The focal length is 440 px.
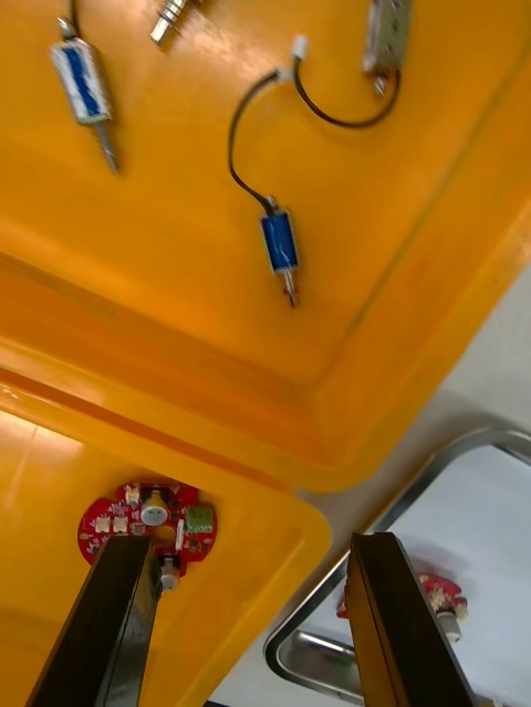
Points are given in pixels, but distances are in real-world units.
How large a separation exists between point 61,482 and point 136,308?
0.134 metres

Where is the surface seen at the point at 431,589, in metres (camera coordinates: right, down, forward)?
(0.126, 0.176, 0.306)

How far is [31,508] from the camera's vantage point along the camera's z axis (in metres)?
0.293

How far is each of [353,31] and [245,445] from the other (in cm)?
18.9

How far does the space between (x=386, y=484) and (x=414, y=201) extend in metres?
0.182

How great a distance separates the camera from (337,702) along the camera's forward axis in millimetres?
391

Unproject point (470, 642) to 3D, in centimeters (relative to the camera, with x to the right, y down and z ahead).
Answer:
(17.7, 24.7, 35.3)

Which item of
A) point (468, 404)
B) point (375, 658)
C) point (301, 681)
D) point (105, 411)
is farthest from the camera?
point (301, 681)

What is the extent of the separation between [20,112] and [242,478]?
0.657 feet

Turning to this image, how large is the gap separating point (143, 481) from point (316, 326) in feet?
0.494

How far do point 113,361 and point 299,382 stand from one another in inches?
4.34

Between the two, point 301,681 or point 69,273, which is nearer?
point 69,273

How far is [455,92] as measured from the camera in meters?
0.198

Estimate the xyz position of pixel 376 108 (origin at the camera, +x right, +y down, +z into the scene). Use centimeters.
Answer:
(5.7, -10.9, 20.1)

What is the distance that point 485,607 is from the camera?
336 millimetres

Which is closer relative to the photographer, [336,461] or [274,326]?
[336,461]

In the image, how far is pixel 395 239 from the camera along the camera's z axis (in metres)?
0.225

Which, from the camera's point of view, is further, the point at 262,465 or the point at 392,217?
the point at 392,217

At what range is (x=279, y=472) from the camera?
201 mm

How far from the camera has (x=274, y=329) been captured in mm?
245

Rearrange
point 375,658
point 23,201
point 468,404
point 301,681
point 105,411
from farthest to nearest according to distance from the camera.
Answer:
point 301,681, point 468,404, point 23,201, point 105,411, point 375,658

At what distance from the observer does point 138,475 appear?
0.924ft

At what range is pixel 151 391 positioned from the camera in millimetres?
189
